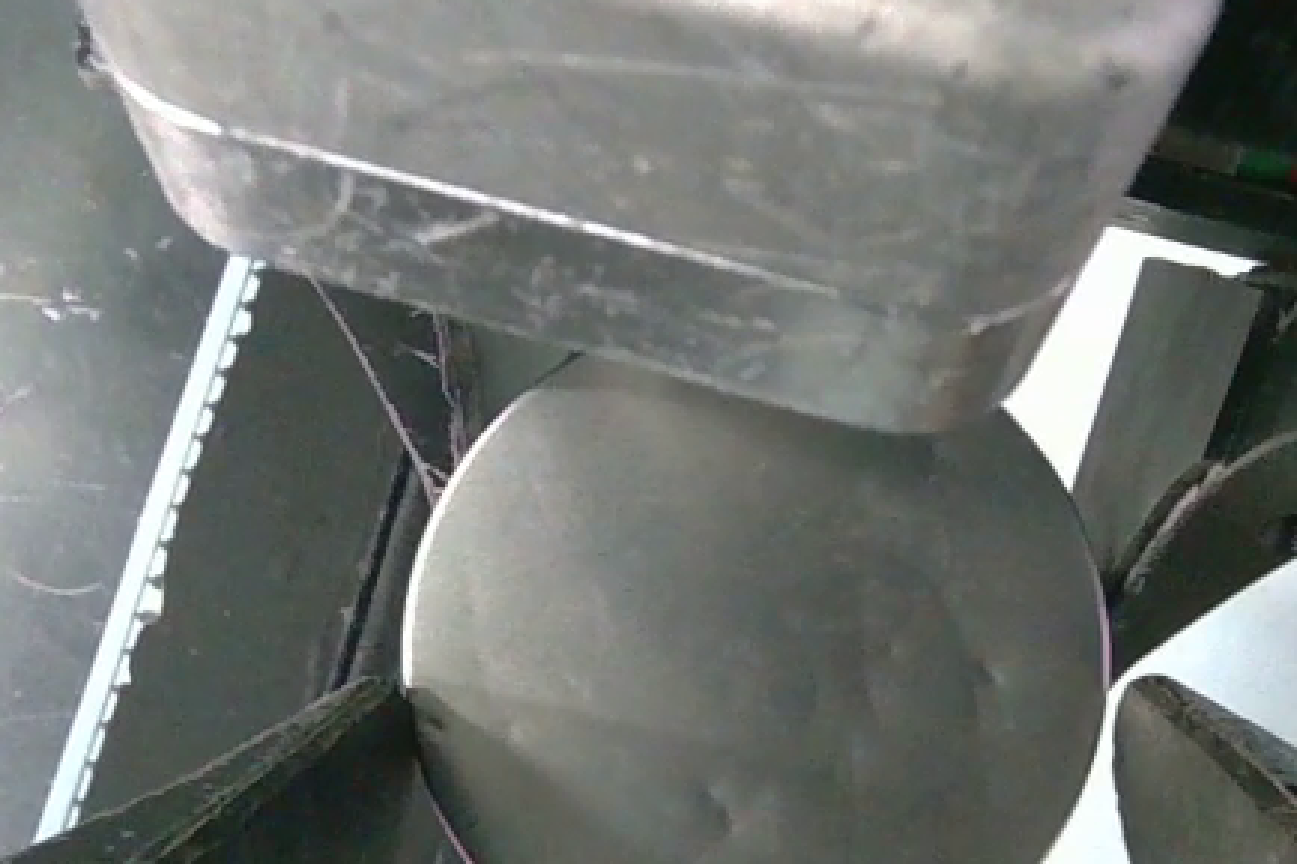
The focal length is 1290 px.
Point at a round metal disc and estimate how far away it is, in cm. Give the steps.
Pixel: (757, 650)
Opposite edges: (408, 650), (1095, 740)
Size in pixels = √((1095 − 408)² + (740 − 650)²) = 693 px
Physical size ≈ 7.9 cm
Distance = focal length × physical size / size in pixels = 1290 × 7.9 / 693 = 14.7 cm
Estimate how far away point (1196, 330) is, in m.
0.14
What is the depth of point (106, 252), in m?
0.39
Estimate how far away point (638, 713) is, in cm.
14.5
